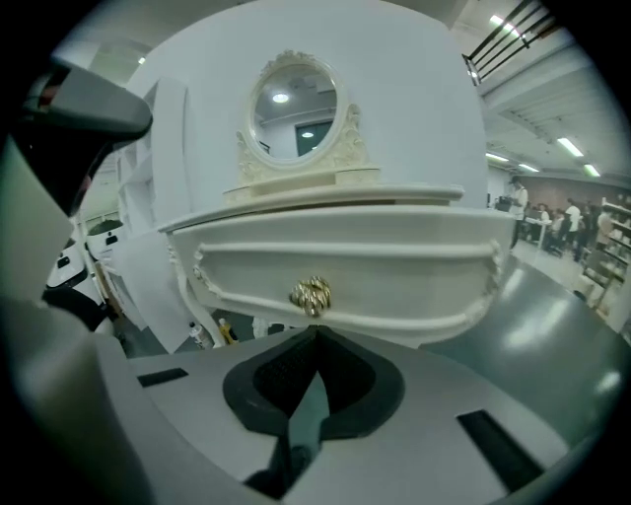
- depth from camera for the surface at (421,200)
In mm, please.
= 248
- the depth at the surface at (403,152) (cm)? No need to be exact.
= 54
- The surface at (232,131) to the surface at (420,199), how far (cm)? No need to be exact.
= 98
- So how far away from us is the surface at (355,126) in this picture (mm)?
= 527
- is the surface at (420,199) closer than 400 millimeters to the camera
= Yep
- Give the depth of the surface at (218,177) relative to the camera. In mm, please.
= 740
